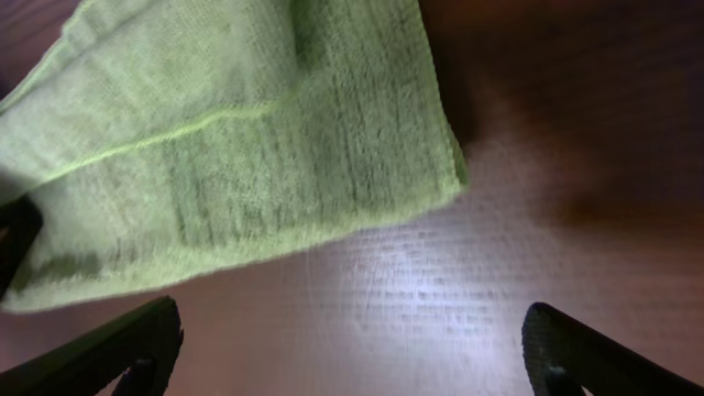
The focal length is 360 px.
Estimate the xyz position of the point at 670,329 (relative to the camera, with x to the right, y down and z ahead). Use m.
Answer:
(0.099, 0.041, 0.109)

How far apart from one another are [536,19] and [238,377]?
21.7 centimetres

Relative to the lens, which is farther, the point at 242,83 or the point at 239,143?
the point at 239,143

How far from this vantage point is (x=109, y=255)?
0.198m

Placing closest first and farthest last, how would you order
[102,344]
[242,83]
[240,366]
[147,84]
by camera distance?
[102,344] < [242,83] < [147,84] < [240,366]

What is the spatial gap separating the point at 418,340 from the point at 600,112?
0.342ft

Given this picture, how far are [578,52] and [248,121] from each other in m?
0.111

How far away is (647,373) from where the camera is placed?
6.0cm

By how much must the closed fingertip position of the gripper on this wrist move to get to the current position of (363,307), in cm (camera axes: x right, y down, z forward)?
(0.7, 1.3, 5.8)

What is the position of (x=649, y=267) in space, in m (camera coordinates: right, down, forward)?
(0.091, 0.022, 0.107)

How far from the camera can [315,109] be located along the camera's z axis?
0.415 ft

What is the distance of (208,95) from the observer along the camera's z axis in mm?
134

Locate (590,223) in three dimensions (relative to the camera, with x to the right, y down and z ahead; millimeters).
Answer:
(75, 8, 110)

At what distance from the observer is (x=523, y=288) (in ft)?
0.405

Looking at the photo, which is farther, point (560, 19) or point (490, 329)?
point (490, 329)

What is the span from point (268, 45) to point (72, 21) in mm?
123

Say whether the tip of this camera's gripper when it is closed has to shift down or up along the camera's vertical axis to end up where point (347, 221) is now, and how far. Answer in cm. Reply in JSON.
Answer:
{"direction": "up", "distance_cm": 2.6}

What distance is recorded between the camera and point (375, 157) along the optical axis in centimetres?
11.9

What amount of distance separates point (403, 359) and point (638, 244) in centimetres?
9.6

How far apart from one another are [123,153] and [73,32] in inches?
2.34

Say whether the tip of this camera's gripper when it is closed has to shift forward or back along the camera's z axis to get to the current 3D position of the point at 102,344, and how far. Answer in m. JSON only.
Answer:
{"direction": "back", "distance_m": 0.028}

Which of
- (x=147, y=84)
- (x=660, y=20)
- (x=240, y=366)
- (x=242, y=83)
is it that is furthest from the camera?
(x=240, y=366)

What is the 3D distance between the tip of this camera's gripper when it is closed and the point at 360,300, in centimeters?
5.9

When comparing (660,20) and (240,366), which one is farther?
(240,366)

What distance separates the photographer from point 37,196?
21.8 centimetres

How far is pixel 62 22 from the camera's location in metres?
0.179

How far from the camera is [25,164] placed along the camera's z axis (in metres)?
0.189
